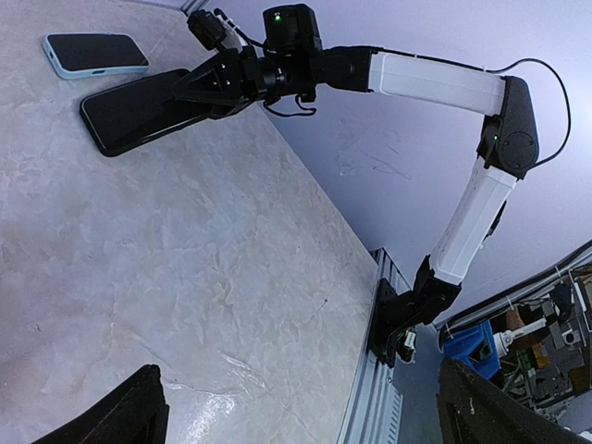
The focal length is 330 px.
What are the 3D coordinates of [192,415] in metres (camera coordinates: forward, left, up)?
(0.219, 0.083, -0.153)

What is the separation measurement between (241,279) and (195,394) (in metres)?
0.141

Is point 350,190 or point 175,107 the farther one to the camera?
point 350,190

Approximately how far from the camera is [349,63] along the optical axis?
0.376 metres

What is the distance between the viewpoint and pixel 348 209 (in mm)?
744

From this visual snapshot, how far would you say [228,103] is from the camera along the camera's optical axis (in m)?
0.356

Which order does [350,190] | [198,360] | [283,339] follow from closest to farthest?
[198,360]
[283,339]
[350,190]

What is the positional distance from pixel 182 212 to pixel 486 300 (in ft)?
2.439

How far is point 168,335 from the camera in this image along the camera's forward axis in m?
0.245

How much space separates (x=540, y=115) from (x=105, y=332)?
77.5cm

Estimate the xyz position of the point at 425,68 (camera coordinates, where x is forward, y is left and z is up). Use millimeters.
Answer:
(352, -159, 190)

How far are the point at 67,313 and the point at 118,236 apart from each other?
0.085 meters

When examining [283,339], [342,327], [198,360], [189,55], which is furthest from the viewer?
[189,55]

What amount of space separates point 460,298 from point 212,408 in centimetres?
69.9

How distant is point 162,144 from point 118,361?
0.247 meters

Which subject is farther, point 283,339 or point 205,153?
point 205,153

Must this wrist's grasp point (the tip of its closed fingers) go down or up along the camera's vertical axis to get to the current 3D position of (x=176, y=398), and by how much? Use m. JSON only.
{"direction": "down", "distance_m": 0.086}

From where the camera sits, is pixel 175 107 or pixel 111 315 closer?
pixel 111 315

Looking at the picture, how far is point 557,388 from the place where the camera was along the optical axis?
2.380 metres

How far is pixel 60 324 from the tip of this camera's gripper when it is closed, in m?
0.186

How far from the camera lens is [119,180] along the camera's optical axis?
28.0 cm

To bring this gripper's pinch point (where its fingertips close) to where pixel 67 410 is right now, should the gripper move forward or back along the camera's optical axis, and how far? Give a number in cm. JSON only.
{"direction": "forward", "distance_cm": 5.5}

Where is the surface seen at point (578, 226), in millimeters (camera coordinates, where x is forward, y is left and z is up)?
(565, -659, -8)

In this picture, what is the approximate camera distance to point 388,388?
45.6 centimetres

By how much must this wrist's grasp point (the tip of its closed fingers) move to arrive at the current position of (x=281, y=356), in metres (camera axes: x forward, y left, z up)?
(0.238, 0.018, -0.094)

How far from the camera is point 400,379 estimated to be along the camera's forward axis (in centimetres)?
49.6

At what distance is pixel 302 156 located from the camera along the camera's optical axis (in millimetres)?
726
